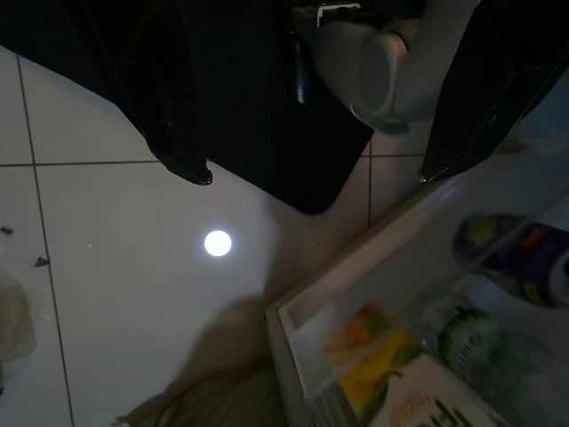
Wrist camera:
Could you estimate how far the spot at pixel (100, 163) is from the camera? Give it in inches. 24.3
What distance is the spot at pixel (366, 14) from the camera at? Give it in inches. 14.5
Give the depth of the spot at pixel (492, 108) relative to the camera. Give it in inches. 3.0
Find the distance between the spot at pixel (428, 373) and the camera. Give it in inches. 11.2
